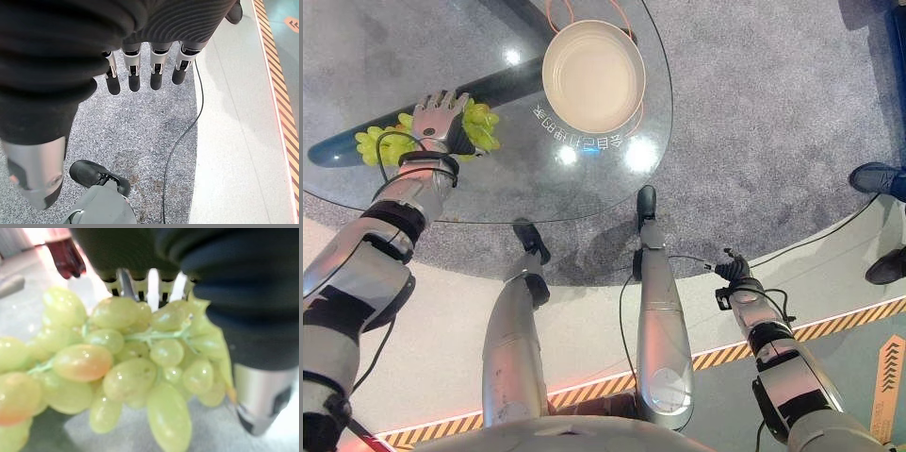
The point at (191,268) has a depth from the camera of 2.3 in.
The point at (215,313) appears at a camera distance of 2.4 in.
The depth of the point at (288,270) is 1.6 in.
